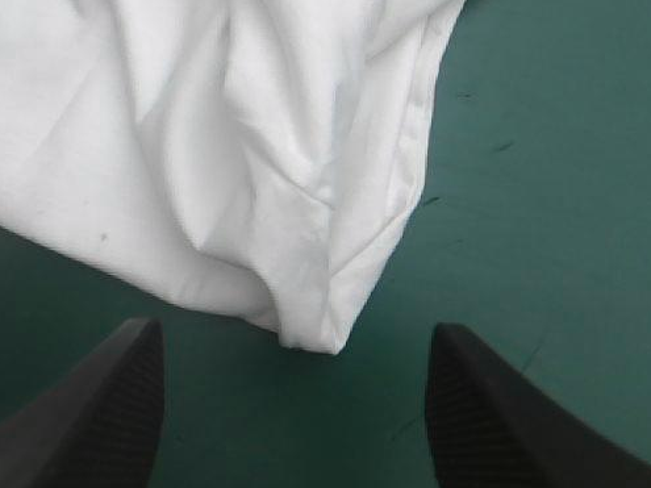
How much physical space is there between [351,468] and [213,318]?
0.225ft

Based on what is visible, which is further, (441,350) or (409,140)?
(409,140)

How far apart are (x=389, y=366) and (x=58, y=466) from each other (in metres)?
0.164

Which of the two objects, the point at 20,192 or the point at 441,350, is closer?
the point at 441,350

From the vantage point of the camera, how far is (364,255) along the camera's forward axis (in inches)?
8.72

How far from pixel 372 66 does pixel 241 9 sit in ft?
0.180

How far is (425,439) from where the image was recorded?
0.227m

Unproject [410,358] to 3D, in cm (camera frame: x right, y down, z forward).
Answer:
(2.9, 3.9, 22.9)

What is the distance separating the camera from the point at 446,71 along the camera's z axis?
0.237 metres

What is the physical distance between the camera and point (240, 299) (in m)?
0.218

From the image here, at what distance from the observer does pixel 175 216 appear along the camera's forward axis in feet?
0.696

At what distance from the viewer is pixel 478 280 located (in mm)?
231

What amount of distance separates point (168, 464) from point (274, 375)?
0.046m

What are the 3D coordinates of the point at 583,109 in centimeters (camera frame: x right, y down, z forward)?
(9.1, -4.8, 23.5)

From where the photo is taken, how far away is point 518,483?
0.276ft

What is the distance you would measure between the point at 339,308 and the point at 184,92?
9.0 cm

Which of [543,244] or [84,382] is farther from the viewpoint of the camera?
[543,244]

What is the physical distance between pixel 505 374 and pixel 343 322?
0.121 metres

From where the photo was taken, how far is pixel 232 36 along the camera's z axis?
200 millimetres

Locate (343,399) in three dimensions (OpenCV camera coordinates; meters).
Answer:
(0.006, 0.053, 0.228)

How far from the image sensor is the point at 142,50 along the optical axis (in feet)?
0.734
